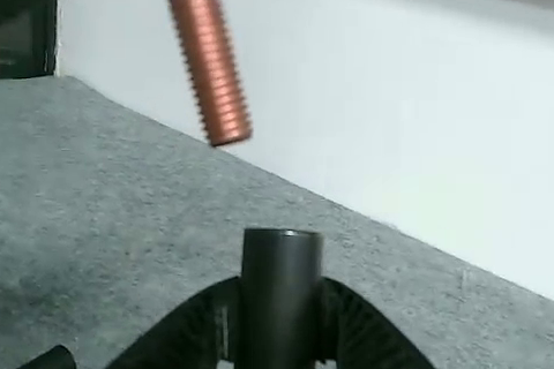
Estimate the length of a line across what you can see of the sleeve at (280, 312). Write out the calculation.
Real span ≈ 1.7 cm
Endpoints: (237, 308), (320, 317)
Span in the image = √((320 - 237)² + (317 - 308)²) = 83 px
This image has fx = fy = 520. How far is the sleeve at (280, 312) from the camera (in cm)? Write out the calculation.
Distance from the camera = focal length · real span / span in the image = 520 · 1.7 / 83 = 10.7 cm
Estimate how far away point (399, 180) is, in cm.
48.4
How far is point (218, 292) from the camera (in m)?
0.11
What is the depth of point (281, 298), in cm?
10.3
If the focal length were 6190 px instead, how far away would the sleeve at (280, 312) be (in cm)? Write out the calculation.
Distance from the camera = focal length · real span / span in the image = 6190 · 1.7 / 83 = 126.8 cm
